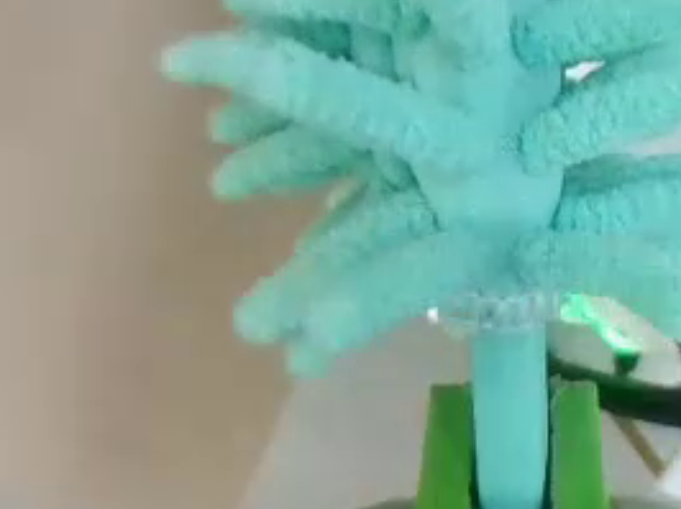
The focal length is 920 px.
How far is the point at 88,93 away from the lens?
1.042 ft

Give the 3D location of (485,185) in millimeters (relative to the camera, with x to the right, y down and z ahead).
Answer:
(15, -7, 97)

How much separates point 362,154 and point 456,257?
0.016 m

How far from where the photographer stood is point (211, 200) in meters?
0.340

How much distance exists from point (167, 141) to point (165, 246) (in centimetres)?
4.0

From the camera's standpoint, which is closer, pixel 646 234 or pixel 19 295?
pixel 646 234

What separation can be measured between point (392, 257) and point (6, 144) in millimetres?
255

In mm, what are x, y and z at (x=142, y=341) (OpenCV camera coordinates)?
(-79, 34, 358)

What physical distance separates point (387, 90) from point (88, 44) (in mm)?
243

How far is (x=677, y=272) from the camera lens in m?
0.099

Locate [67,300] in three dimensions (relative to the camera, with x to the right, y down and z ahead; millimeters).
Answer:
(-106, 18, 346)

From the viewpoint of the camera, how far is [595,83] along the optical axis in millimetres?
93

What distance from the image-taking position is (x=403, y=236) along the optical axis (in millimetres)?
103

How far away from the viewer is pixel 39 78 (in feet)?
1.025

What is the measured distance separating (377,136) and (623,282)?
0.032 meters

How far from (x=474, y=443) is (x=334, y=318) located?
2.9cm

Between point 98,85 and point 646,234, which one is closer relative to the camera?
point 646,234

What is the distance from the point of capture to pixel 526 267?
0.101 m

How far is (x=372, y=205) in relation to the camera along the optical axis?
0.347 ft

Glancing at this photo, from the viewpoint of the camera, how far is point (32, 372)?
1.166 ft
